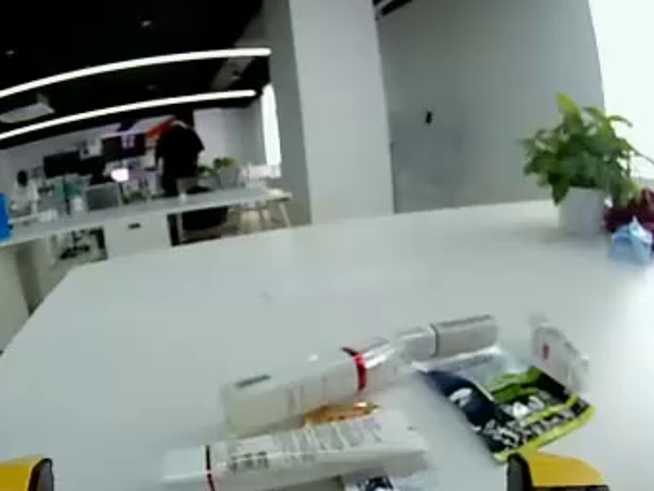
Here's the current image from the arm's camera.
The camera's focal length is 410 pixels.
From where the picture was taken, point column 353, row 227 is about 47.7 inches away.
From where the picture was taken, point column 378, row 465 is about 10.0 inches away.
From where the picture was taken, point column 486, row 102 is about 107.5 inches away.
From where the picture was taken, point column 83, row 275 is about 35.5 inches away.
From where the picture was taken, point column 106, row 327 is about 21.9 inches away.
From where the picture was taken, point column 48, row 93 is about 169.8 inches away.
